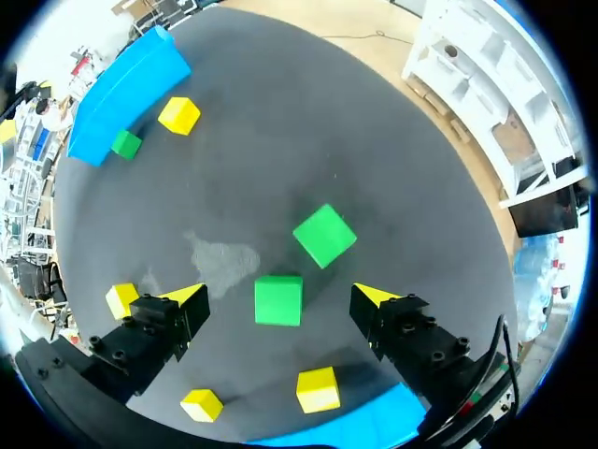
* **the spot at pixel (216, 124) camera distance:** 17.5 cm
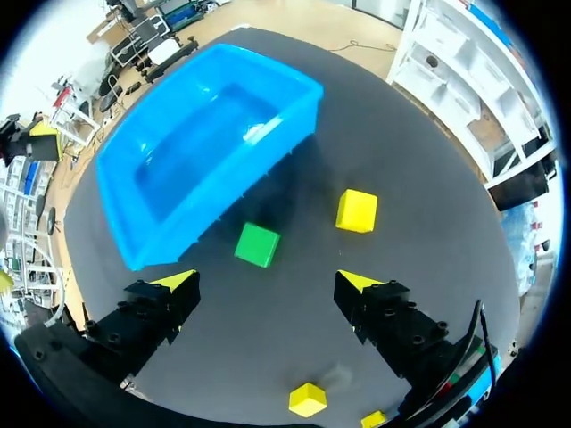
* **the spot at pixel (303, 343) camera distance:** 15.2 cm
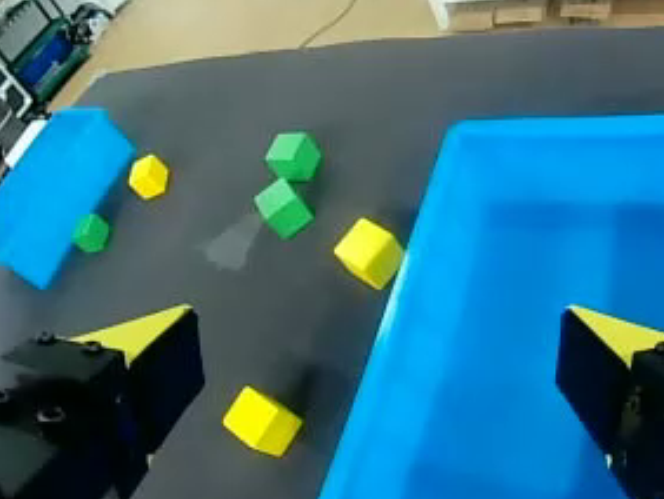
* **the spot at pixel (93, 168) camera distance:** 54.4 cm
